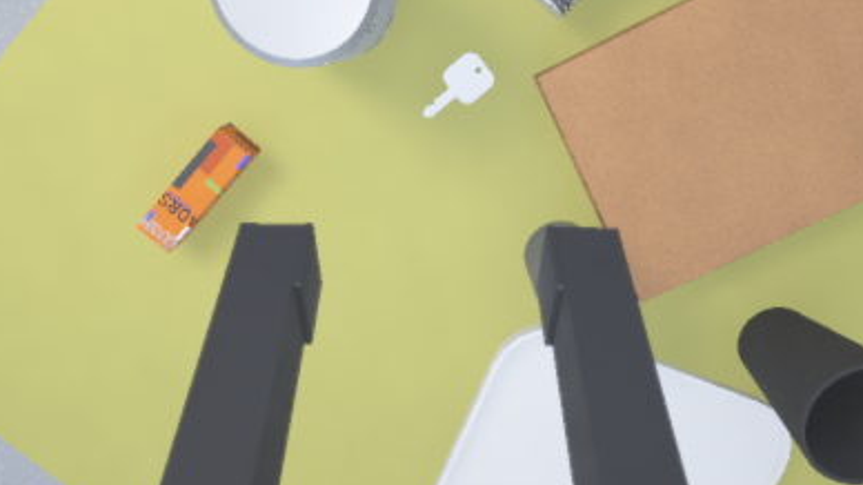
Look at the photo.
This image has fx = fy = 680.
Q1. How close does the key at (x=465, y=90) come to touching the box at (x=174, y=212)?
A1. 9.9 centimetres.

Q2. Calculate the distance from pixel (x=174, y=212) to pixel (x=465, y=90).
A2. 18.3 centimetres.

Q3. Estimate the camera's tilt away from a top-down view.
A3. 17 deg.

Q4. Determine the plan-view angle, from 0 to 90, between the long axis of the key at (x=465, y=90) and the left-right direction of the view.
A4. 40 deg.

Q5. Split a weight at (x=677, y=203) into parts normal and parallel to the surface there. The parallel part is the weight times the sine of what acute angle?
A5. 0 deg.

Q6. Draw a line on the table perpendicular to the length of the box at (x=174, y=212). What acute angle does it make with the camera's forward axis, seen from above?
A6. 48 deg.

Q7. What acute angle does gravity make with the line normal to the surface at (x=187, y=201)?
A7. 0 deg.

